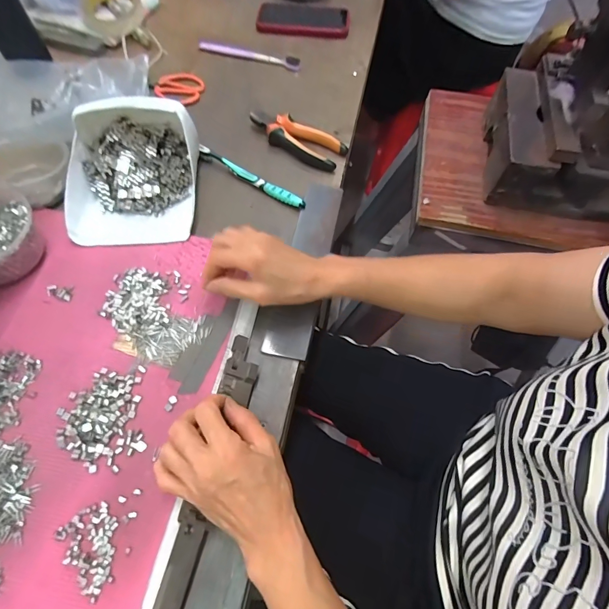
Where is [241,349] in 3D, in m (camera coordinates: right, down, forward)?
(-0.067, 0.048, 0.389)

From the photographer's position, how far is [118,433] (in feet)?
1.153

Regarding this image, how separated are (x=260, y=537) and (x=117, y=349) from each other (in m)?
0.237

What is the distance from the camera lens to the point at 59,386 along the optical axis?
373mm

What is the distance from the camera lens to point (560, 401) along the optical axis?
0.901 feet

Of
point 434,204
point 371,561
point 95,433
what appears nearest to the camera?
point 95,433

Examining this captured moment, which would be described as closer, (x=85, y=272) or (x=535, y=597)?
(x=535, y=597)

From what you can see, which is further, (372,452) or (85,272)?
(372,452)

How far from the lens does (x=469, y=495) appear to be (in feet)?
1.184

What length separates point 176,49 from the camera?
2.093 feet

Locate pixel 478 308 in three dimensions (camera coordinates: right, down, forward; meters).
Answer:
(0.185, 0.004, 0.392)

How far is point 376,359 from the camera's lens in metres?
0.566

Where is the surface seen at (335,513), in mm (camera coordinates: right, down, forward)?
(43, 294, 518)

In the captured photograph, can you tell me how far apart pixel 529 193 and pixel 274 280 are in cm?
40.0

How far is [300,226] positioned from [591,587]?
41.0 centimetres

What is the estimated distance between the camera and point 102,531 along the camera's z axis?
12.49 inches

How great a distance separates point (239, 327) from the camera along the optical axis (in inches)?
15.97

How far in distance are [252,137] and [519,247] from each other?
0.429 m

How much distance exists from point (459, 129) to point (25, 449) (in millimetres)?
731

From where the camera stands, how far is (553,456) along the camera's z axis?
24.9cm

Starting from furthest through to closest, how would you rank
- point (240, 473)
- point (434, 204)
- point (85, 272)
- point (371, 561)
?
point (434, 204)
point (371, 561)
point (85, 272)
point (240, 473)

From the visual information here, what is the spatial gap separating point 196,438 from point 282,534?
0.101 m

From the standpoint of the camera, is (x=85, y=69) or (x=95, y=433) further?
(x=85, y=69)
